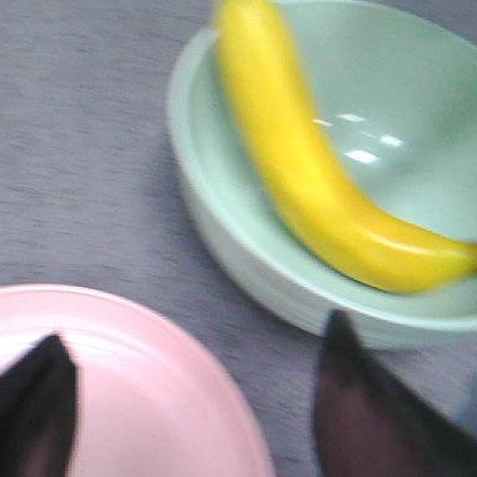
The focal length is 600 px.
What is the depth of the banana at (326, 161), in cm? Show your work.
Physical size ≈ 16.5 cm
Endpoints: (214, 45), (445, 284)
Size in pixels = √((445 - 214)² + (284 - 45)²) = 332 px
Depth = focal length · physical size / size in pixels = 600 · 16.5 / 332 = 29.8 cm
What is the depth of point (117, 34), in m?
0.42
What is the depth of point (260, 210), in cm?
34.3
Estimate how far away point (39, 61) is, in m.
0.40
